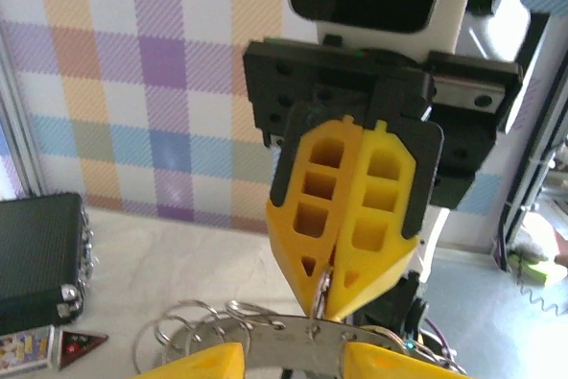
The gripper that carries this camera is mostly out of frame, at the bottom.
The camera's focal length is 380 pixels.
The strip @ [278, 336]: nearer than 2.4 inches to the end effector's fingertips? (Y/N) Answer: Y
